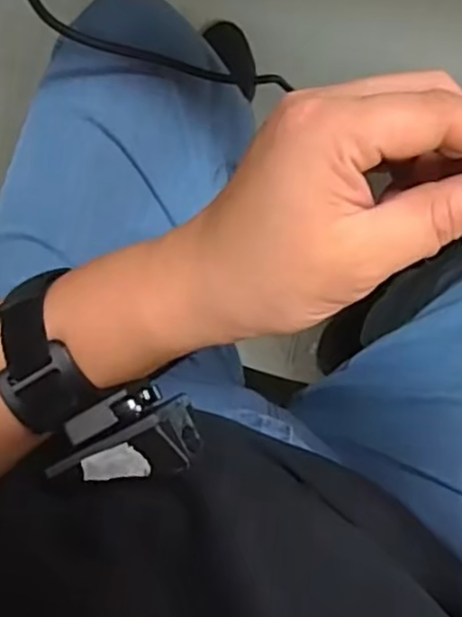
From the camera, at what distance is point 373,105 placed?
0.740ft

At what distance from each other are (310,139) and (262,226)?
34 millimetres

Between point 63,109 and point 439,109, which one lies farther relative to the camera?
point 63,109

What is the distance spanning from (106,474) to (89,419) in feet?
0.084

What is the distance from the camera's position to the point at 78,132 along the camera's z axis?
0.469 m

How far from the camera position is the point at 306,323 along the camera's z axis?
252mm

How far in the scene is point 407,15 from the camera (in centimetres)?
102.0

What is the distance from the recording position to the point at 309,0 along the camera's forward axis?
1.028 meters

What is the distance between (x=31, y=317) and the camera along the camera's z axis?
276 mm

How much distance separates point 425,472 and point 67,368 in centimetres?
29.6

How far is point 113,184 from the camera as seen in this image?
474 millimetres

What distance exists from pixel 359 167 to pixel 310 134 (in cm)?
2.1

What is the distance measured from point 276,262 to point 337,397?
0.332m

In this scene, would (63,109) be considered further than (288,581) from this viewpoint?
Yes

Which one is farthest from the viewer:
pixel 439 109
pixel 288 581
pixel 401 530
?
pixel 401 530

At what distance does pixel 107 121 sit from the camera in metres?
0.471

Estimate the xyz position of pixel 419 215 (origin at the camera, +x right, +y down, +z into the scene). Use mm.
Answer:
(64, -32, 235)

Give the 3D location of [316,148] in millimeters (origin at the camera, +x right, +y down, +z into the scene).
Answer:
(28, -53, 226)

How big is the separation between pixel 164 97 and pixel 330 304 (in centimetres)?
29.5

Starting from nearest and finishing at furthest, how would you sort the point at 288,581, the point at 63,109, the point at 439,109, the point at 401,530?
1. the point at 439,109
2. the point at 288,581
3. the point at 401,530
4. the point at 63,109

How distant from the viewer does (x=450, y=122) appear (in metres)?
0.226

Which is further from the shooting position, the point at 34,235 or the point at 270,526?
the point at 34,235

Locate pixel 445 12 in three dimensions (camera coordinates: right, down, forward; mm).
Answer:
(318, -441, 1006)
